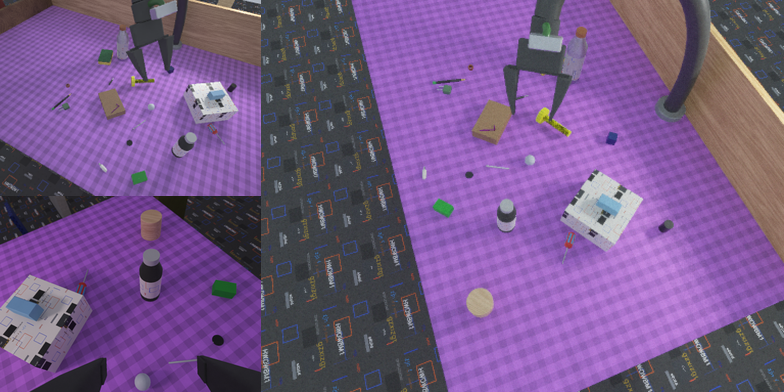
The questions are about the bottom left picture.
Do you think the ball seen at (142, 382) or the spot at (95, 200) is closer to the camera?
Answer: ball seen at (142, 382)
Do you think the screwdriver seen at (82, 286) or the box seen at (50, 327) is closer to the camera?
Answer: box
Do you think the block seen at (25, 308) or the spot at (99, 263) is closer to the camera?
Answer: block seen at (25, 308)
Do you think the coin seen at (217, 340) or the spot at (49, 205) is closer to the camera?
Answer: coin seen at (217, 340)
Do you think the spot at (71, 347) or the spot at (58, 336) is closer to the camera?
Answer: spot at (58, 336)
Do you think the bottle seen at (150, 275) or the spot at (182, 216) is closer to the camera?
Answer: bottle seen at (150, 275)
